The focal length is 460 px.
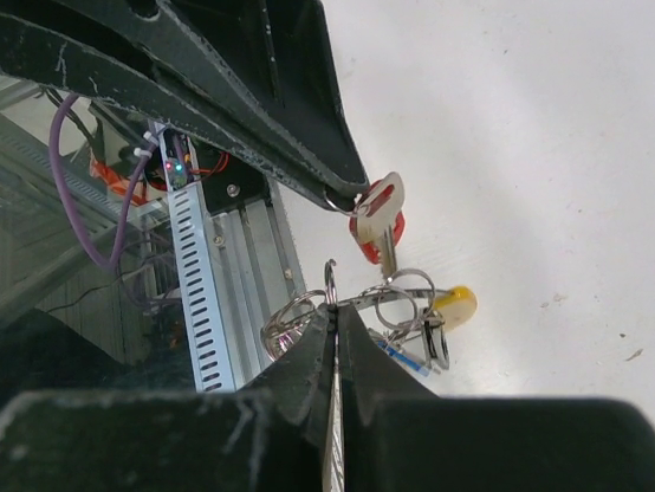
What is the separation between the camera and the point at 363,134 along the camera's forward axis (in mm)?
485

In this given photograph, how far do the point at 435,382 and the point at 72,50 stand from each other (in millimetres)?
332

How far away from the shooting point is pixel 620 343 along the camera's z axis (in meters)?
0.345

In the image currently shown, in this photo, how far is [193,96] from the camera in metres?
0.142

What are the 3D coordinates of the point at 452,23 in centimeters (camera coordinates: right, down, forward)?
(13.9, -24.7, 51.0)

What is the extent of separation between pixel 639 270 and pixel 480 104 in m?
0.213

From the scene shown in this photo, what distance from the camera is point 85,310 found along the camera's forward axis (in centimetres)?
50.0

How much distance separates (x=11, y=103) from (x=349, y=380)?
837 mm

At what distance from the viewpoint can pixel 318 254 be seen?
0.445 metres

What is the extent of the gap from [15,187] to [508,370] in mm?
662

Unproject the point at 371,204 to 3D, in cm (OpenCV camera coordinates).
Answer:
(1.4, -1.3, 14.7)

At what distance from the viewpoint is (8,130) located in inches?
30.79

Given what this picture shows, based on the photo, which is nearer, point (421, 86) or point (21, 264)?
point (421, 86)

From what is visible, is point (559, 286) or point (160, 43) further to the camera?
point (559, 286)

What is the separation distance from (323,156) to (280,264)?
0.321 m

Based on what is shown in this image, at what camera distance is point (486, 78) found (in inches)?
18.52

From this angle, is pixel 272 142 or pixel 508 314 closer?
pixel 272 142

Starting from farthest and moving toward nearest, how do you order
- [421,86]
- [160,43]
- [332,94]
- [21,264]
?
[21,264] → [421,86] → [332,94] → [160,43]

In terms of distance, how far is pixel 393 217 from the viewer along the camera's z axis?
15.5 centimetres

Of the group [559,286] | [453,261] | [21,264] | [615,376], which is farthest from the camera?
[21,264]

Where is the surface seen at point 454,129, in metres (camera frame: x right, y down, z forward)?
(0.127, -0.116, 0.457)

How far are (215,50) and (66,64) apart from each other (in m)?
0.047

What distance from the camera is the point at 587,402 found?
0.033 m
